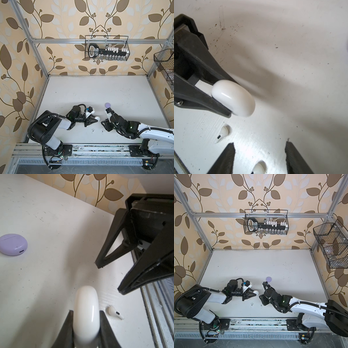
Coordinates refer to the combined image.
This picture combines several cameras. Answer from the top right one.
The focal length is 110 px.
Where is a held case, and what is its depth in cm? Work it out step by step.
Location: (234, 98)
Edges: (216, 82), (253, 112)
Apparent size = sqrt((253 - 216)**2 + (112 - 82)**2) = 48 px
Real size ~ 4.4 cm
Distance = focal length * real size / apparent size = 110 * 4.4 / 48 = 10.1 cm
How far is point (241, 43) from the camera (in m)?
0.24
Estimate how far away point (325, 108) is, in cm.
15.9
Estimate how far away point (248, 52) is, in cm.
23.0
